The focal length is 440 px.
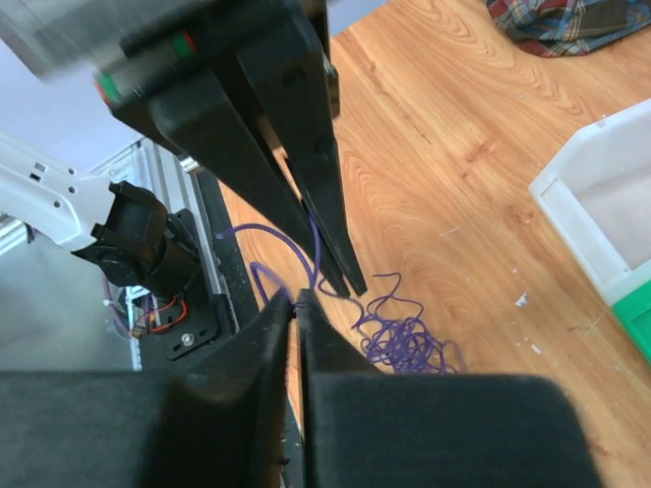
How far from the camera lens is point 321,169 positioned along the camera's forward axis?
0.159 meters

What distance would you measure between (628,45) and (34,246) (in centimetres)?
84.8

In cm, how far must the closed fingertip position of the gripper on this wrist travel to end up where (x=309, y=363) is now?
6.7

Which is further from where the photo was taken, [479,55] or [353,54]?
[353,54]

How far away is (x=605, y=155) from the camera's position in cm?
36.1

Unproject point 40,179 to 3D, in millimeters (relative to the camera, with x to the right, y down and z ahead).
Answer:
(-241, -55, 360)

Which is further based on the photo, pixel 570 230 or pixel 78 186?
pixel 78 186

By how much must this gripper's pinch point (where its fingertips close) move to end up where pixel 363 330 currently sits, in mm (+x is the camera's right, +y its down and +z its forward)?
(46, 64, 267)

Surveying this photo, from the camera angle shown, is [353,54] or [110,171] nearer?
[353,54]

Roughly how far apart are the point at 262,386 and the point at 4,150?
14.81 inches

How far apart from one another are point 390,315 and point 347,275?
0.229m

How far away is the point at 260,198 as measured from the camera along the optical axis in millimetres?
159

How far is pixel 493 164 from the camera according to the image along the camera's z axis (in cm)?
44.7

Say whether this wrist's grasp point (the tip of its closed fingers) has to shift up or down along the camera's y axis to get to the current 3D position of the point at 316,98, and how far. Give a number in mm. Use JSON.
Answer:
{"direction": "up", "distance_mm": 63}

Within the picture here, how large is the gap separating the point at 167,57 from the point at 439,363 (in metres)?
0.331

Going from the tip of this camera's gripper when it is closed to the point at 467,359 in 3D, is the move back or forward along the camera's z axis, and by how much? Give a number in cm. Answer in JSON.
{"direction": "forward", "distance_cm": 22.0}

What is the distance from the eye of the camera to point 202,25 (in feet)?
0.388

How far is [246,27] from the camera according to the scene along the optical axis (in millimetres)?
120

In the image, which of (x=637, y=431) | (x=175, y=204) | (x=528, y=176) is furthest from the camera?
(x=175, y=204)

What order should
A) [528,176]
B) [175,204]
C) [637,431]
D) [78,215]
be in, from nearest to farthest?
[637,431] < [78,215] < [528,176] < [175,204]

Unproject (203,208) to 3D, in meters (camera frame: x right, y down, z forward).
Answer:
(-0.165, -0.048, 0.590)

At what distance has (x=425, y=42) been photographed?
0.571 m

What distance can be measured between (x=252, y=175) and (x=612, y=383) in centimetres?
31.9

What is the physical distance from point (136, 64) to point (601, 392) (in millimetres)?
363

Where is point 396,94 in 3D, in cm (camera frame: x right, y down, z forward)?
(8.8, -18.7, 54.6)

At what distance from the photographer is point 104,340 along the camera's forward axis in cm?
53.6

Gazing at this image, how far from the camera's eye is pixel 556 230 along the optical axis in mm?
364
